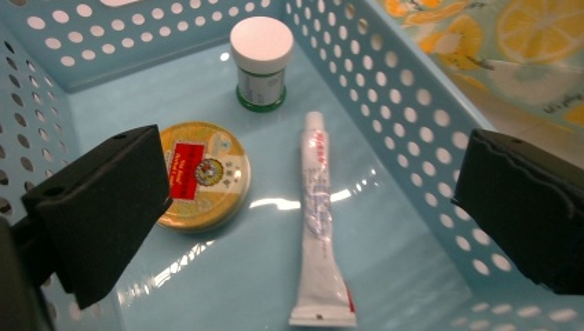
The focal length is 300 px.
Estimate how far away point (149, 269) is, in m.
0.18
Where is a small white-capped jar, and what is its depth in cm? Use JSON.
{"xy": [262, 62], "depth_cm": 18.5}
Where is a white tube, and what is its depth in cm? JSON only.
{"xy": [317, 221], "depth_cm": 17.3}
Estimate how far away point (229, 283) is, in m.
0.18
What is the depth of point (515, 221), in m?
0.07
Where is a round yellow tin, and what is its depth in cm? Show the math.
Position in the image: (207, 177)
Opposite edges: (203, 229), (207, 122)
Size in the image = √((207 − 203)² + (229 − 122)²) = 107 px
Real size ≈ 6.9 cm
Distance from the camera = focal length × real size ÷ size in the image = 300 × 6.9 ÷ 107 = 19.3 cm
